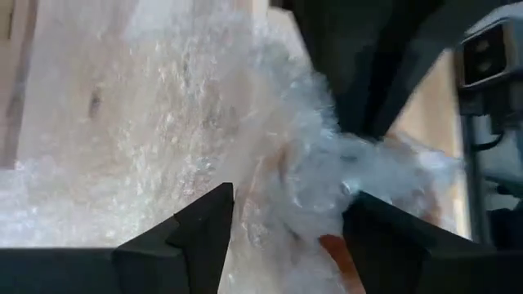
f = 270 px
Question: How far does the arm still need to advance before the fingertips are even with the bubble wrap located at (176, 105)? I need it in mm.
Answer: 126mm

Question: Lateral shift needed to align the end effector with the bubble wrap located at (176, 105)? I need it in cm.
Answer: 8.4cm left

